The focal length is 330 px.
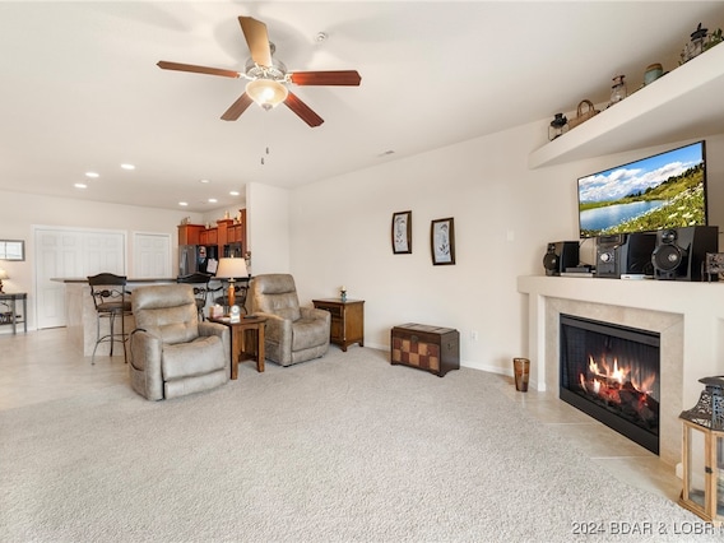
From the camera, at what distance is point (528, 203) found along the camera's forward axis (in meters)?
3.56

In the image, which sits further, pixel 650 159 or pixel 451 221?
pixel 451 221

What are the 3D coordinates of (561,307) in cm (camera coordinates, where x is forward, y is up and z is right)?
(305, -32, 176)

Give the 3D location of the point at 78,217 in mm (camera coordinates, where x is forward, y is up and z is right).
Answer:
(6644, 1126, -5918)

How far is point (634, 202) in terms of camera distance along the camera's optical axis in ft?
8.80

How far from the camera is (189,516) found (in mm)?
1577

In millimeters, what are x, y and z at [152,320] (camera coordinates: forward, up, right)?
(3277, -499, -2135)

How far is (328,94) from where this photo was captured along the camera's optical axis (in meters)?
2.77

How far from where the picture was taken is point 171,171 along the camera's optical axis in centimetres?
485

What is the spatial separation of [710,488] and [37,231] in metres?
9.27

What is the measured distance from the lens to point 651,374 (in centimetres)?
236

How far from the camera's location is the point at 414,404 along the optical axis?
2.94 m

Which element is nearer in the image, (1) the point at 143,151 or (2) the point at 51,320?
(1) the point at 143,151

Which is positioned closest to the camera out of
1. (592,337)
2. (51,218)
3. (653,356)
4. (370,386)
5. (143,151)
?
(653,356)

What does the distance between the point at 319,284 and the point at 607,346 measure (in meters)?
4.01

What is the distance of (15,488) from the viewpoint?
1727mm

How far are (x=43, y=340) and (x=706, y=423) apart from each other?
7.82m

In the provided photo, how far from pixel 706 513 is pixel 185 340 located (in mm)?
3895

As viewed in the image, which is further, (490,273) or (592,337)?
(490,273)

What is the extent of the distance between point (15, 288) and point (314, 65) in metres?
7.27

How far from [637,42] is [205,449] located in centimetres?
390

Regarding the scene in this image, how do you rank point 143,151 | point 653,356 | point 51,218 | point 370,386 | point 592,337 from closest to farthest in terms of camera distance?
1. point 653,356
2. point 592,337
3. point 370,386
4. point 143,151
5. point 51,218

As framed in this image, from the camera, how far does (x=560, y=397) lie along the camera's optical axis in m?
3.06
